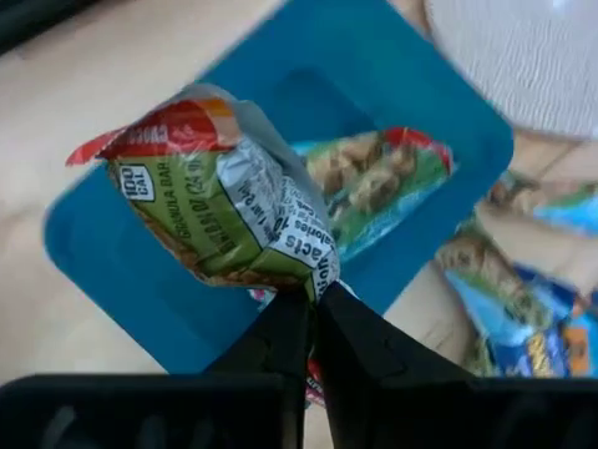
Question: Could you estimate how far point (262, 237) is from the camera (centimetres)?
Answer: About 8.3 centimetres.

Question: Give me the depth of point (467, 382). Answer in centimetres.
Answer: 3.8 centimetres or so.

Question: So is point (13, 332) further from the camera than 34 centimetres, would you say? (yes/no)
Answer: No.

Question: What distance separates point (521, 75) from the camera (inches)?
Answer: 10.9 inches, roughly.

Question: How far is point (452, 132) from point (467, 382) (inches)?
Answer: 7.8 inches

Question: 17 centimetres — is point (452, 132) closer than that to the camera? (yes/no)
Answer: No.

